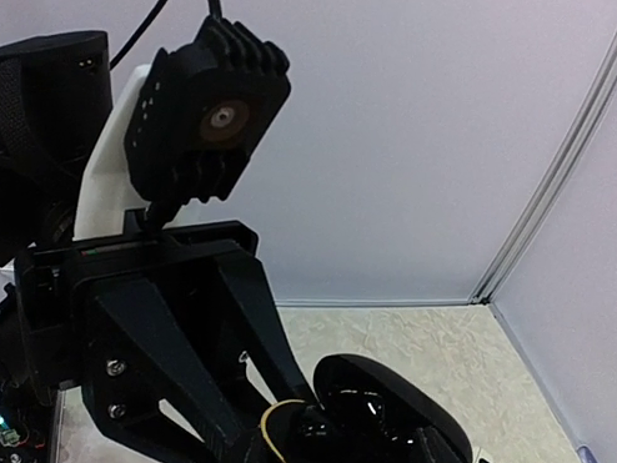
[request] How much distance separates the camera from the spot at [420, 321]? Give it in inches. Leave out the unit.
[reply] 27.0
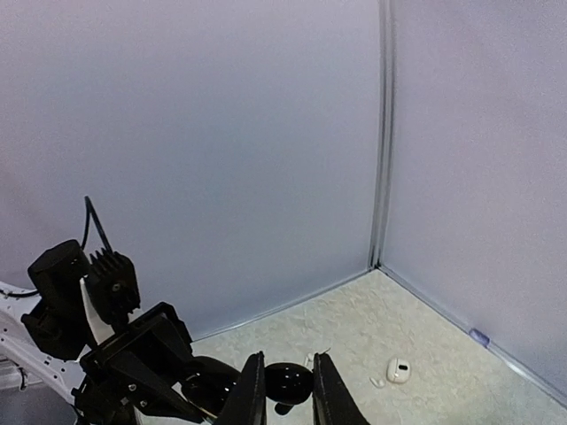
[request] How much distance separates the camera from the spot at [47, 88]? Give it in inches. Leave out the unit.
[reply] 14.4
